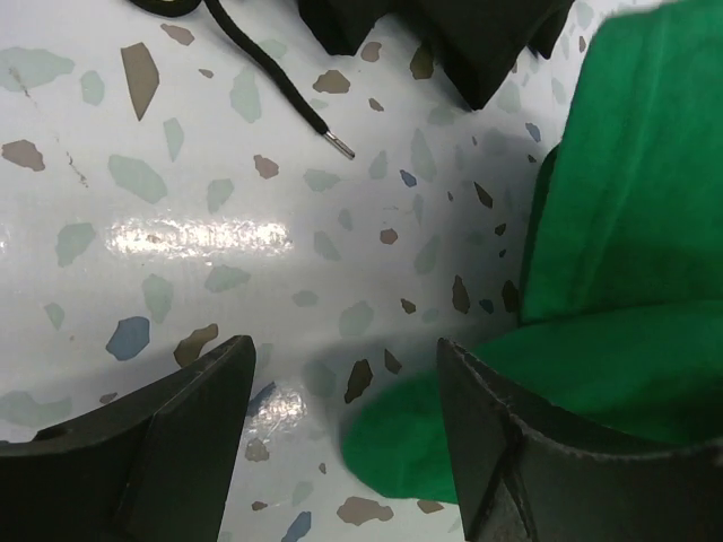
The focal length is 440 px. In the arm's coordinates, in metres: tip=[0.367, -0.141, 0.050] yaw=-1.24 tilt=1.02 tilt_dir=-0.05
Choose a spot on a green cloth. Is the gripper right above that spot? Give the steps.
Green cloth: pixel (618, 339)
Spot straight below the gripper: (295, 338)
Offset right in the image ≈ 0.096 m
Offset up in the image ≈ 0.002 m
Image right, in the arm's axes = (cos(yaw), sin(yaw)) = (cos(-1.24), sin(-1.24)) = (0.325, -0.946)
Image up, in the arm's axes = (-sin(yaw), cos(yaw)) = (0.946, 0.325)
Move = offset right × image right + offset up × image up = 0.096 × (0.325, -0.946) + 0.002 × (0.946, 0.325) = (0.033, -0.090) m
New position = tip + move = (0.367, -0.141) + (0.033, -0.090) = (0.400, -0.231) m
Length of the move = √(0.033² + (-0.090)²) = 0.096 m
Lined up (within 0.02 m)? 0.096 ≥ 0.02, so no
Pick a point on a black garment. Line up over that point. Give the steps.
Black garment: pixel (482, 34)
Spot straight below the gripper: (295, 338)
Offset right in the image ≈ 0.073 m
Offset up in the image ≈ 0.138 m
Image right, in the arm's axes = (cos(yaw), sin(yaw)) = (cos(-1.24), sin(-1.24)) = (0.325, -0.946)
Image up, in the arm's axes = (-sin(yaw), cos(yaw)) = (0.946, 0.325)
Move = offset right × image right + offset up × image up = 0.073 × (0.325, -0.946) + 0.138 × (0.946, 0.325) = (0.154, -0.024) m
New position = tip + move = (0.367, -0.141) + (0.154, -0.024) = (0.521, -0.165) m
Length of the move = √(0.154² + (-0.024)²) = 0.156 m
Lined up before the move (within 0.02 m)? 0.156 ≥ 0.02, so no
